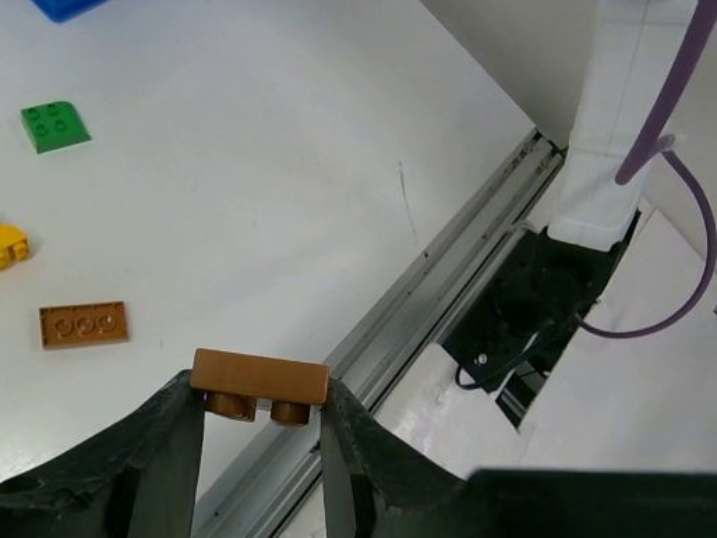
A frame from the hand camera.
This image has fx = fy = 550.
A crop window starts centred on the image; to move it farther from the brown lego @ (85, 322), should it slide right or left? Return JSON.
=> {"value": "right"}
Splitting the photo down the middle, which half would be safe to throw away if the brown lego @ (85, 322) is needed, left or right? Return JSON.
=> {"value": "right"}
